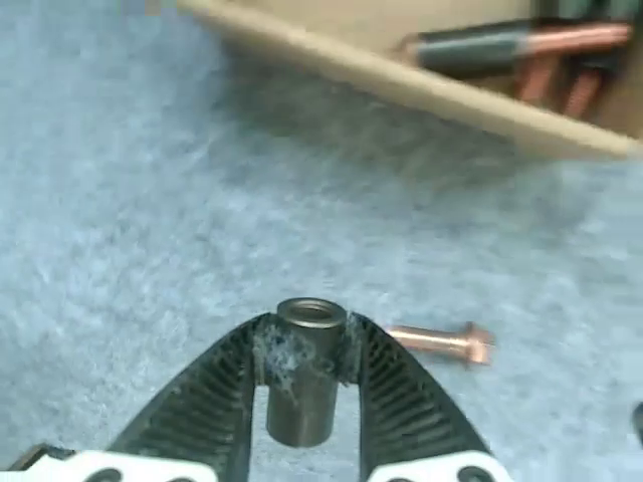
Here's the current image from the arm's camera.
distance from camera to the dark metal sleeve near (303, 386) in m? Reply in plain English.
The camera sees the dark metal sleeve near (303, 386) at a depth of 0.108 m.
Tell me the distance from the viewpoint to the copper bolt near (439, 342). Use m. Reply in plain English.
The depth of the copper bolt near (439, 342) is 0.197 m.
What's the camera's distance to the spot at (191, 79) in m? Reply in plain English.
From the viewpoint of this photo, the spot at (191, 79) is 0.191 m away.
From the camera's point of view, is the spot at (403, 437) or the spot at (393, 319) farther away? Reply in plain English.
Of the spot at (393, 319) and the spot at (403, 437), the more distant from the viewpoint is the spot at (393, 319).
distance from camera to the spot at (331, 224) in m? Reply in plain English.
Along the camera's viewing axis, the spot at (331, 224) is 0.198 m out.
